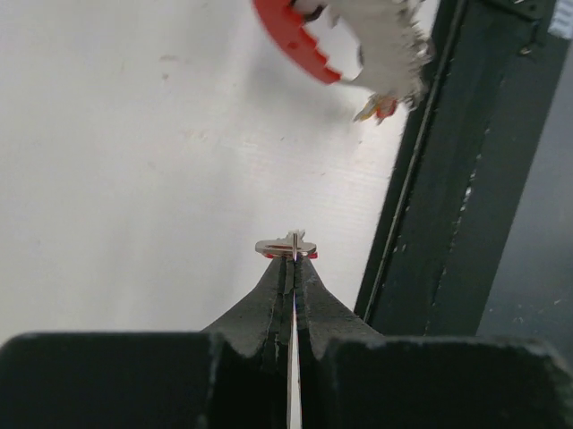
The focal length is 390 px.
depth from camera for the key located at 287,246
Use cm. Leave out the unit. Answer: 15.2
depth from camera for the spot at pixel 283,136
Use cm. Leave out the unit. Answer: 37.2
depth from camera for the spot at pixel 237,30
Use cm. Leave out the unit. Answer: 35.5
depth from camera for the spot at pixel 492,141
Use cm. Leave out the unit. Answer: 40.8
